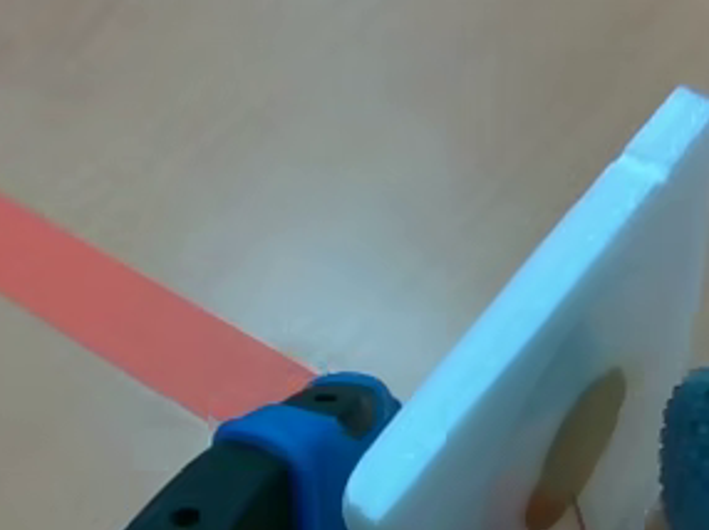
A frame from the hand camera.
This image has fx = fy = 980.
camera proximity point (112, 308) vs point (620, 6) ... point (112, 308)
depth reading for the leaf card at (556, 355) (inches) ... 4
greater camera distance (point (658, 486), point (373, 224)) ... point (373, 224)
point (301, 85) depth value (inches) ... 9
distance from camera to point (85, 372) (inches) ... 7
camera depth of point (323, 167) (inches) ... 8
